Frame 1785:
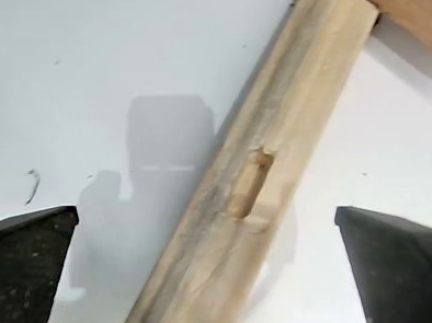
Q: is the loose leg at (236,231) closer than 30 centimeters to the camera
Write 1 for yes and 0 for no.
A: 1
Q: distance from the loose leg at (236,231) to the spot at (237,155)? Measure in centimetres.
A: roughly 3.3 centimeters
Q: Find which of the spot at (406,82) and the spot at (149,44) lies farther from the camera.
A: the spot at (149,44)
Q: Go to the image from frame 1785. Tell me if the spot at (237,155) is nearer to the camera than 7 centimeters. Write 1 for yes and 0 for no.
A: 0
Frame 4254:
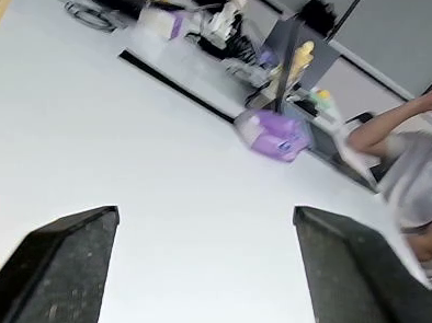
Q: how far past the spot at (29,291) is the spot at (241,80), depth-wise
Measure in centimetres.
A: roughly 98.1 centimeters
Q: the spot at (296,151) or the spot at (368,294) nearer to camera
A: the spot at (368,294)
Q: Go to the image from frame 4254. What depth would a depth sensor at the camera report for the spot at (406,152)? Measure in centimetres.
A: roughly 102.1 centimeters
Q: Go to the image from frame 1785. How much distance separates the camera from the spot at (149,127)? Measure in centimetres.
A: roughly 17.2 centimeters
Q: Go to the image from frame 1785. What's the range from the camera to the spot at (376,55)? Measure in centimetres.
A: roughly 16.5 centimeters
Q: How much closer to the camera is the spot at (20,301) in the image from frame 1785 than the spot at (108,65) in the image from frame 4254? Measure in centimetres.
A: 49.9 centimeters
